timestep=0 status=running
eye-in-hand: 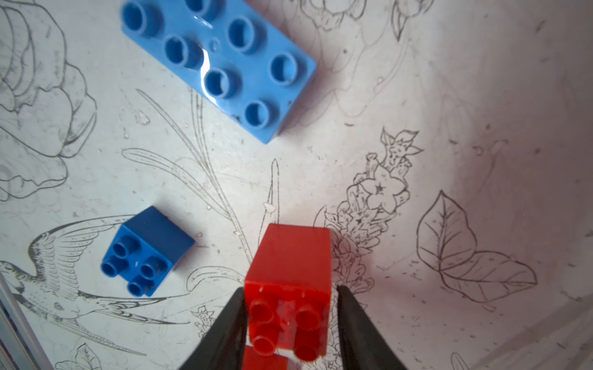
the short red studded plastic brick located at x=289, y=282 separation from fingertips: 2 cm
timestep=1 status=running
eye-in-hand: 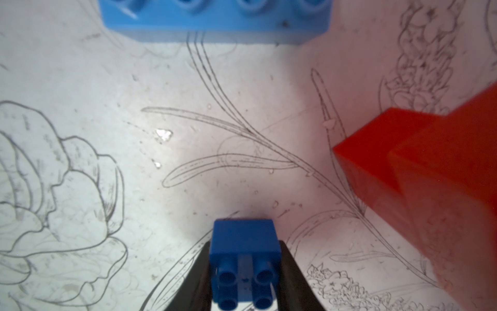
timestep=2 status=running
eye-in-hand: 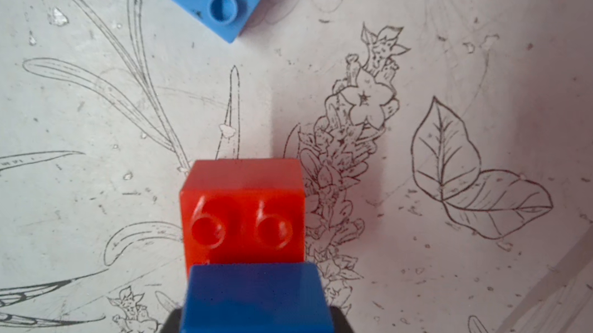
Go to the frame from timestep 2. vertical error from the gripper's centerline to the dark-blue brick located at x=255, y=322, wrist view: up 2 cm
